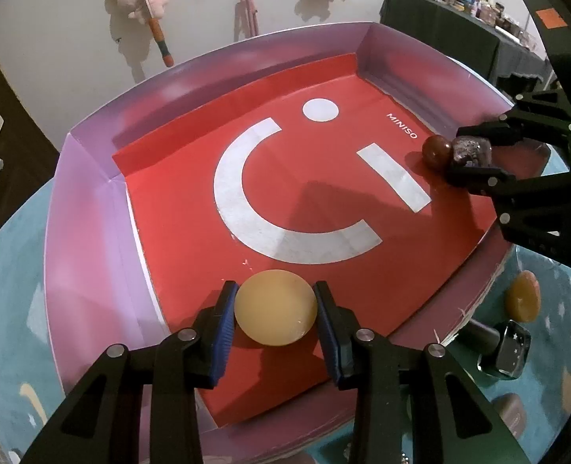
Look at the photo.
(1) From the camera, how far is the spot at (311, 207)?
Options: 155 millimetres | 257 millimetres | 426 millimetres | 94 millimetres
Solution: 155 millimetres
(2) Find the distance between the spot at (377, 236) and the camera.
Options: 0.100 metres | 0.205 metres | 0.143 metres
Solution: 0.143 metres
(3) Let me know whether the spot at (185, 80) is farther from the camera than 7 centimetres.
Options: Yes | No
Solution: Yes
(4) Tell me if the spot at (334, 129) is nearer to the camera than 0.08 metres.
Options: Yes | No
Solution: No
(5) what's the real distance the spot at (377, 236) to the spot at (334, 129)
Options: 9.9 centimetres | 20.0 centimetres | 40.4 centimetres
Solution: 9.9 centimetres
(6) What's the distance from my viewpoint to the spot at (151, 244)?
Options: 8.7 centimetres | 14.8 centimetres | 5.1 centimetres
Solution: 14.8 centimetres
